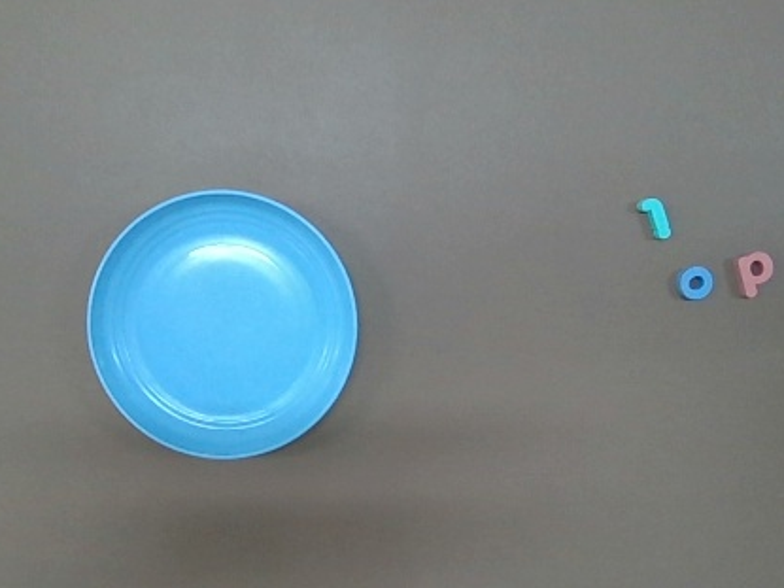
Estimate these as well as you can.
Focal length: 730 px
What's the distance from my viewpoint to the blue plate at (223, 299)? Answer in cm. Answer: 55.1 centimeters
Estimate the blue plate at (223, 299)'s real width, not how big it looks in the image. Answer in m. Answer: 0.196 meters
